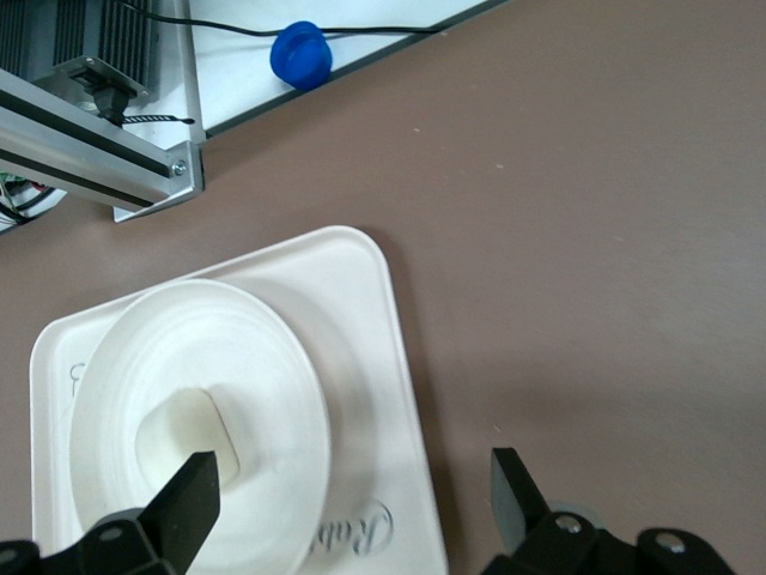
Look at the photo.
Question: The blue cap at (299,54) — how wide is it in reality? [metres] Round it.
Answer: ~0.04 m

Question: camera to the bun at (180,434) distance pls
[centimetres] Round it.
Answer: ~26 cm

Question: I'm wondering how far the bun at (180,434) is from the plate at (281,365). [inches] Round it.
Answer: ~3 in

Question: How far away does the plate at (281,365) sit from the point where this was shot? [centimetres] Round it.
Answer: ~29 cm

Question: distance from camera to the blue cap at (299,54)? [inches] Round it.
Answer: ~12 in

